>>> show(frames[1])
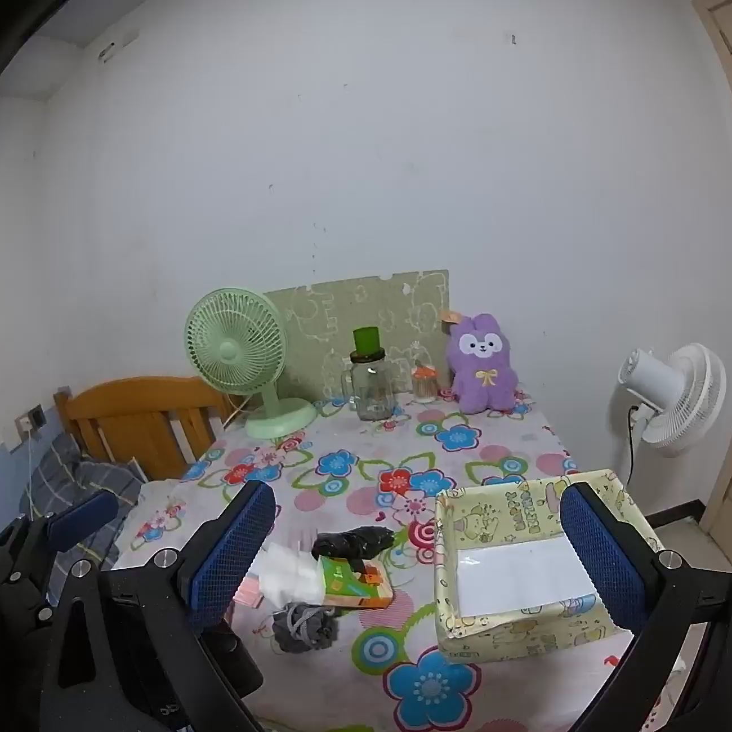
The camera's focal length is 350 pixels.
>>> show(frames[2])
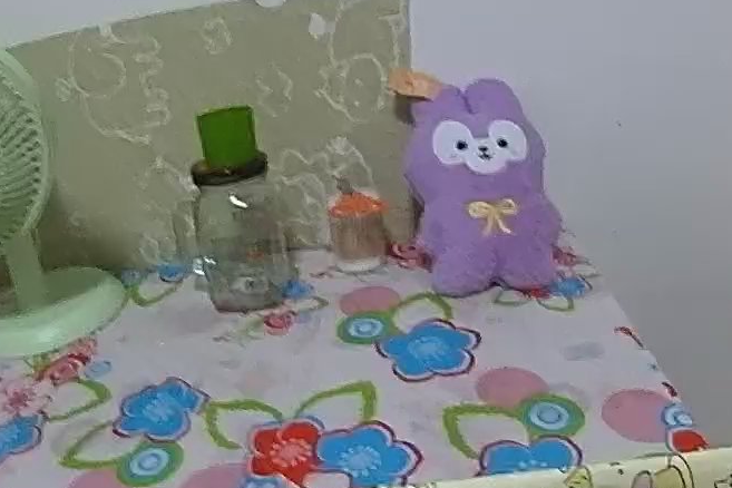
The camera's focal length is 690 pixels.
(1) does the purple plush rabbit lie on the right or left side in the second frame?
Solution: Right
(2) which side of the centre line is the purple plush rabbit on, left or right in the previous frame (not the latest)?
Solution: Right
